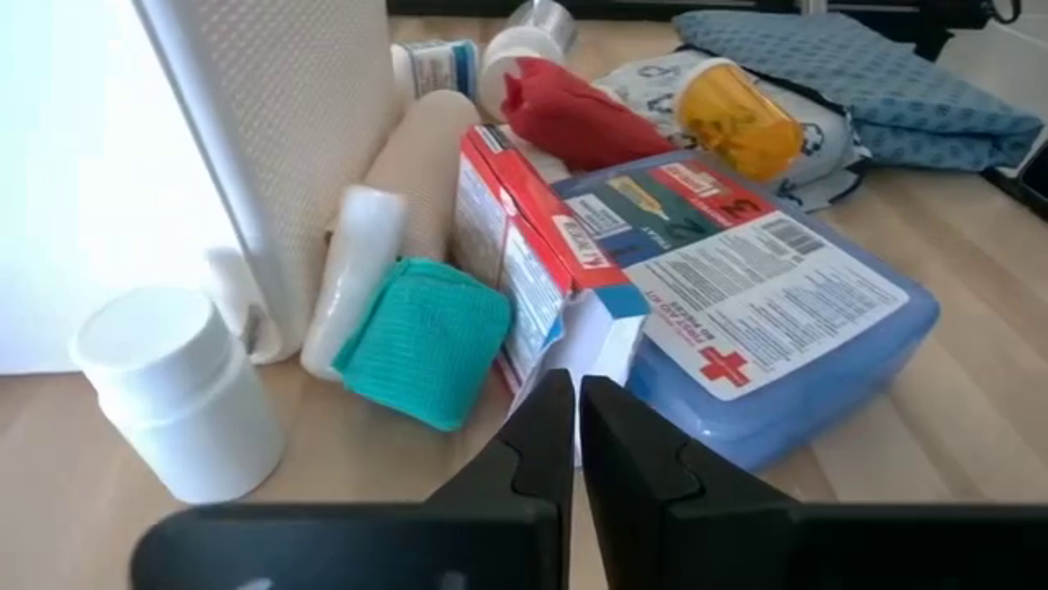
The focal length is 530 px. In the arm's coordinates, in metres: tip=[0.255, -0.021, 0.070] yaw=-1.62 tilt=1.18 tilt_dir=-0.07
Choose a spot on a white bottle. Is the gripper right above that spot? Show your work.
White bottle: at (156, 385)
Going straight down, the gripper lands at: (560, 499)
Error right in the image ≈ -0.118 m
Error up in the image ≈ 0.028 m
Image right, in the arm's axes = (cos(yaw), sin(yaw)) = (cos(-1.62), sin(-1.62)) = (-0.049, -0.999)
Image up, in the arm's axes = (-sin(yaw), cos(yaw)) = (0.999, -0.049)
Move = error right × image right + error up × image up = -0.118 × (-0.049, -0.999) + 0.028 × (0.999, -0.049) = (0.034, 0.117) m
Goal = tip + move = (0.255, -0.021) + (0.034, 0.117) = (0.289, 0.096) m
Distance to move = √(0.034² + 0.117²) = 0.122 m
Lined up (within 0.02 m)? 0.122 ≥ 0.02, so no
